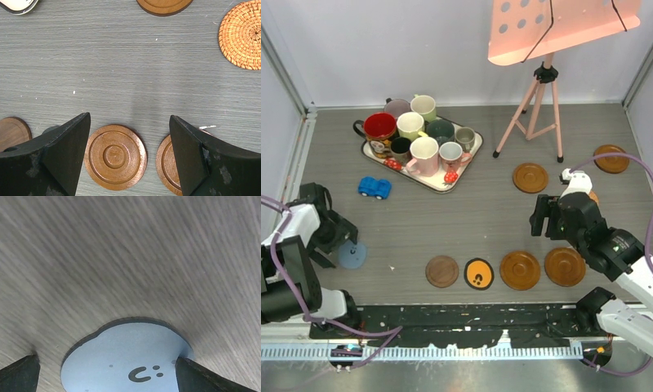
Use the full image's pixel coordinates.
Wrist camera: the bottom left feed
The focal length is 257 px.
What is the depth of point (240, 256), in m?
0.109
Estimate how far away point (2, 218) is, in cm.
9.8
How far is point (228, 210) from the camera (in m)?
0.097
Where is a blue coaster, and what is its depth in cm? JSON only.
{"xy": [127, 374], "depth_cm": 15.5}
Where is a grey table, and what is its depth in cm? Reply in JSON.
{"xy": [217, 257], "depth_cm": 10.9}
